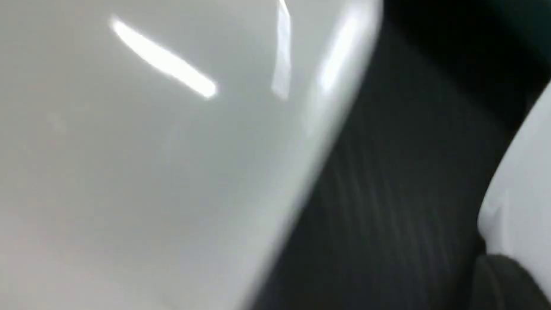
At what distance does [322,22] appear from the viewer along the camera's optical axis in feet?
0.964

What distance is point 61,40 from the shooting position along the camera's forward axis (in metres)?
0.249

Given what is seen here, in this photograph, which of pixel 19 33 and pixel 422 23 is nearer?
pixel 19 33

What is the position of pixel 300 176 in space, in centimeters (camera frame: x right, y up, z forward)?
(1.4, -1.2, 30.0)

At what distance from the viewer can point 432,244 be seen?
1.101ft

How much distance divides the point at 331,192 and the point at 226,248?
67mm

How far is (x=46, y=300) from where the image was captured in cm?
26.0

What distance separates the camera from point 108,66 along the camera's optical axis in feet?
0.844

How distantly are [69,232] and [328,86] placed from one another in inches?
5.90

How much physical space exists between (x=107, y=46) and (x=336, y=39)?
11.8 cm

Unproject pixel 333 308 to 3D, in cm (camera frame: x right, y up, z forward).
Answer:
(3.4, -9.0, 31.4)

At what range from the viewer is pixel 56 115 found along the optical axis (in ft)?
0.829

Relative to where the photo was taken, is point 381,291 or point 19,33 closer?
point 19,33

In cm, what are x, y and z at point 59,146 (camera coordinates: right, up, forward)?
(-9.7, 0.4, 25.5)

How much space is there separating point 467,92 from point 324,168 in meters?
0.110

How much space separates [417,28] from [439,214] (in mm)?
117

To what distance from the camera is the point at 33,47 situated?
0.804 ft

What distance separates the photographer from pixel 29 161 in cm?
25.2

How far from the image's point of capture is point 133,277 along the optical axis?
10.73 inches

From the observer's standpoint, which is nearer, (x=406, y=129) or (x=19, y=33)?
(x=19, y=33)

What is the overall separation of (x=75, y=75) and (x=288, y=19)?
0.352ft
